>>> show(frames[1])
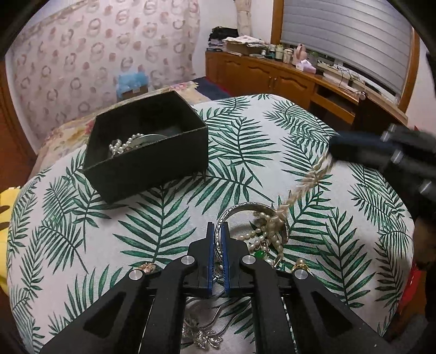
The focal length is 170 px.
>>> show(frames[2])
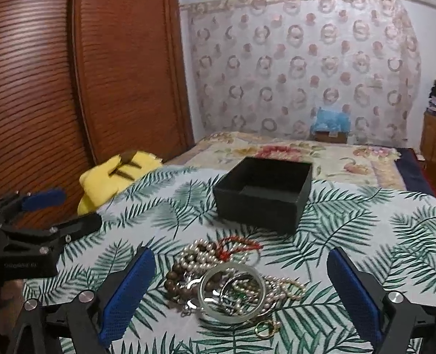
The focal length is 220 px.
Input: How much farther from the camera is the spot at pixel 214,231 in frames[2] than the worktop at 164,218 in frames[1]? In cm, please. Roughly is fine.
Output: 18 centimetres.
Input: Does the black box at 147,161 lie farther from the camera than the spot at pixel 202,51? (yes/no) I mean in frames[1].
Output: No.
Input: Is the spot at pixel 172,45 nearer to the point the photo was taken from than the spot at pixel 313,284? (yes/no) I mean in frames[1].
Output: No.
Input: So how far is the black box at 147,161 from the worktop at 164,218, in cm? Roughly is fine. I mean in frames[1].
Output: 6 centimetres.
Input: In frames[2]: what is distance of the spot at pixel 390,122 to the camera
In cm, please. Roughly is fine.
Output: 160 centimetres.
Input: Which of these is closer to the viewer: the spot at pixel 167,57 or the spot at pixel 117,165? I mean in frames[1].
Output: The spot at pixel 117,165.
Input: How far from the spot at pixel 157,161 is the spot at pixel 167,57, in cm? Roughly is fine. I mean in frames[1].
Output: 205 centimetres.
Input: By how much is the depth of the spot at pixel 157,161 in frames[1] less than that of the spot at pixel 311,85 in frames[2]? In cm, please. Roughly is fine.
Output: 172 centimetres.
